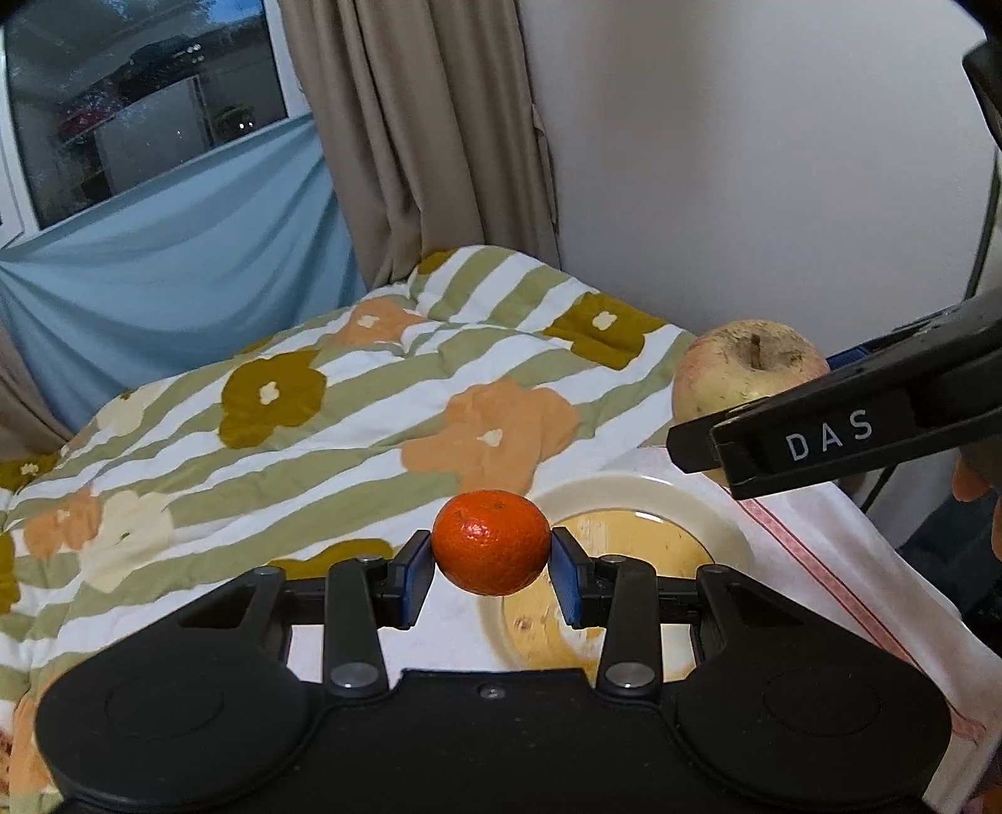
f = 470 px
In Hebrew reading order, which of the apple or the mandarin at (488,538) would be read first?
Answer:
The apple.
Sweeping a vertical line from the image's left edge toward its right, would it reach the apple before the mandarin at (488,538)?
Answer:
No.
